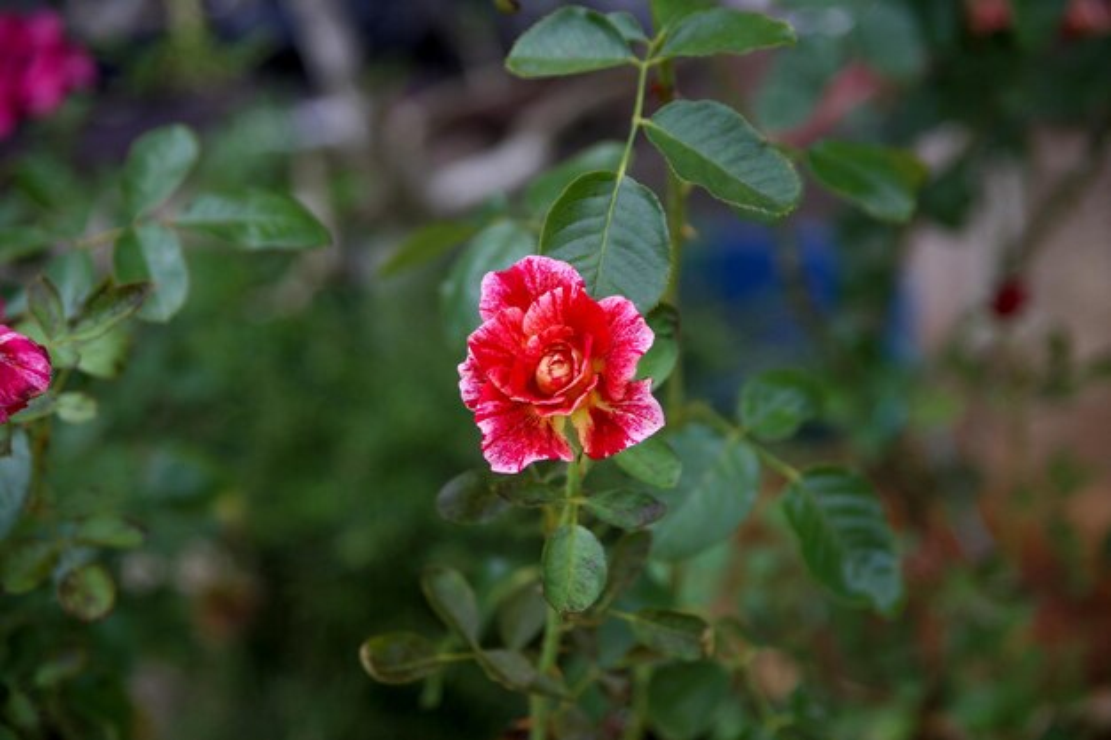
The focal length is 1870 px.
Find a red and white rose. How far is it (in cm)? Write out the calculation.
Location: (556, 368)
Endpoints: (508, 270), (598, 456)
Size in the image = √((598 - 508)² + (456 - 270)²) = 207 px
Physical size ≈ 6.6 cm
Distance from the camera = focal length · physical size / size in the image = 1870 · 6.6 / 207 = 59.6 cm
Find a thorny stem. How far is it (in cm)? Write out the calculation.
Location: (675, 238)
Endpoints: (668, 61), (675, 416)
Size in the image = √((675 - 668)² + (416 - 61)²) = 355 px
Physical size ≈ 13.5 cm
Distance from the camera = focal length · physical size / size in the image = 1870 · 13.5 / 355 = 71.1 cm
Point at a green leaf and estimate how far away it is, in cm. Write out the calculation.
Location: (254, 220)
Endpoints: (181, 213), (327, 229)
Size in the image = √((327 - 181)² + (229 - 213)²) = 147 px
Physical size ≈ 5.9 cm
Distance from the camera = focal length · physical size / size in the image = 1870 · 5.9 / 147 = 75.1 cm
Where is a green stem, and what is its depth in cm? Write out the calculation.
Location: (634, 119)
Endpoints: (620, 181), (646, 62)
Size in the image = √((646 - 620)² + (181 - 62)²) = 122 px
Physical size ≈ 4.3 cm
Distance from the camera = focal length · physical size / size in the image = 1870 · 4.3 / 122 = 65.9 cm
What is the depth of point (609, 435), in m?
0.60
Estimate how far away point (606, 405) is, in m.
0.61
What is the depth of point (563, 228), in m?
0.62
